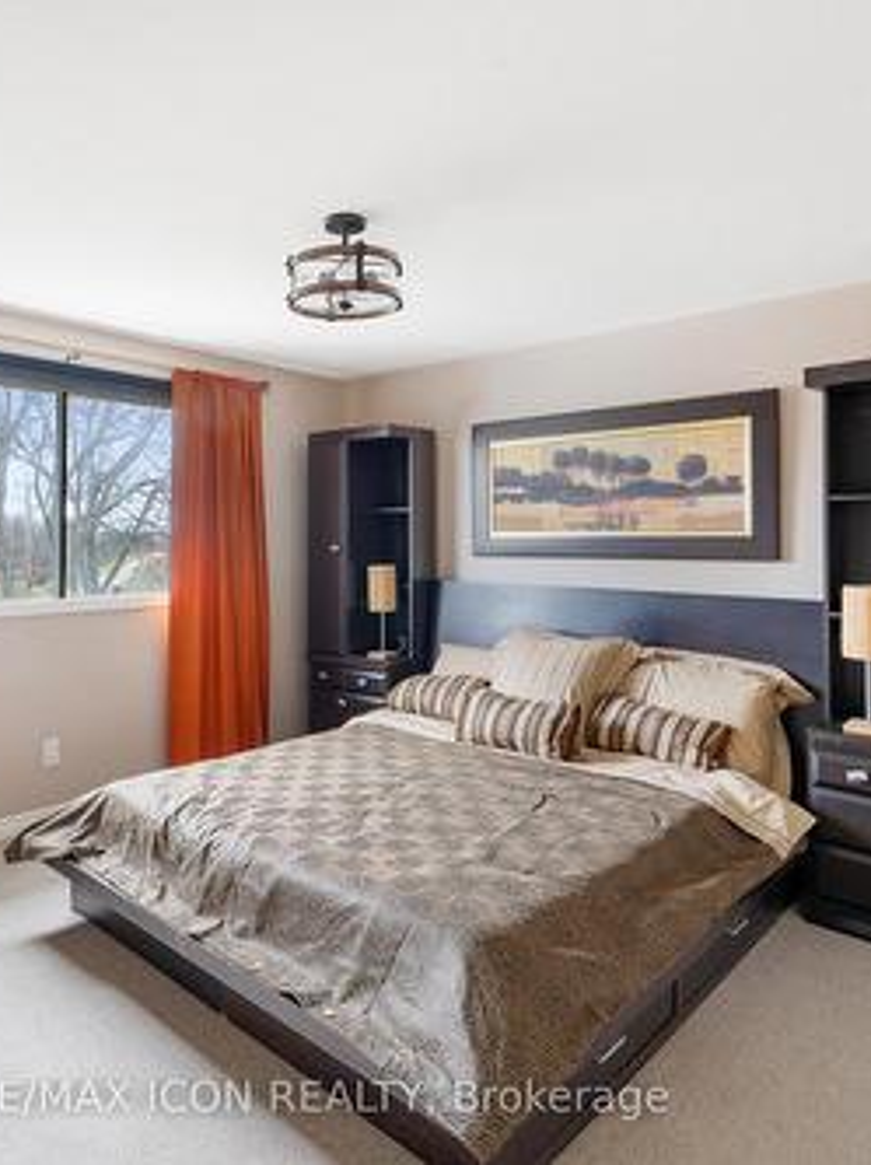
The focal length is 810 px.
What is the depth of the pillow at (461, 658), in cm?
408.6
